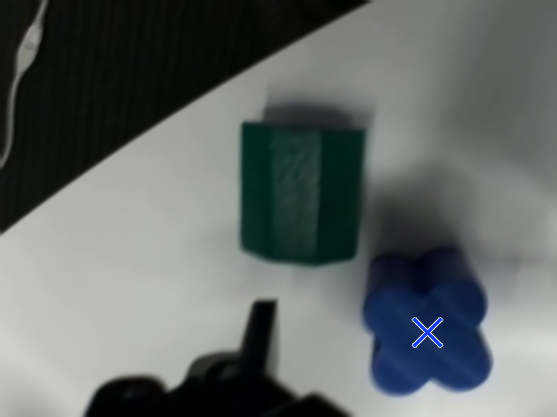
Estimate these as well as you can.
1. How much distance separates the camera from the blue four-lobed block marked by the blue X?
6.3 inches
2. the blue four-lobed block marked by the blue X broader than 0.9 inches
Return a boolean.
true
